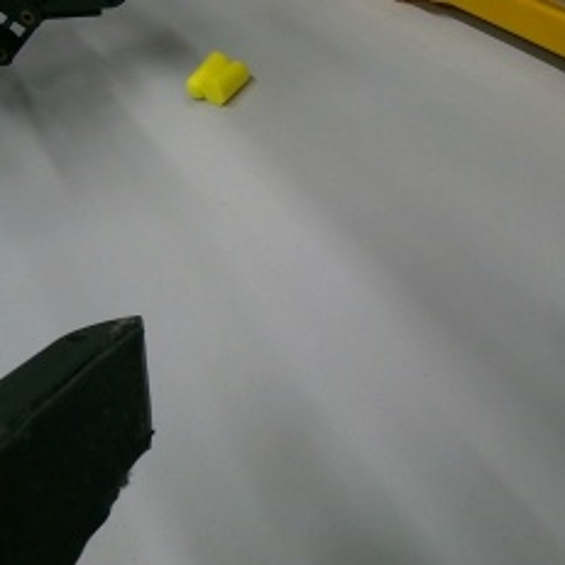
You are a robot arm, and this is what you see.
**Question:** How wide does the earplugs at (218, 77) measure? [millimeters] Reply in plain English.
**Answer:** Somewhere near 27 millimeters.

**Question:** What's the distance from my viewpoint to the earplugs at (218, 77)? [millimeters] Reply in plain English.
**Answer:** Maybe 244 millimeters.

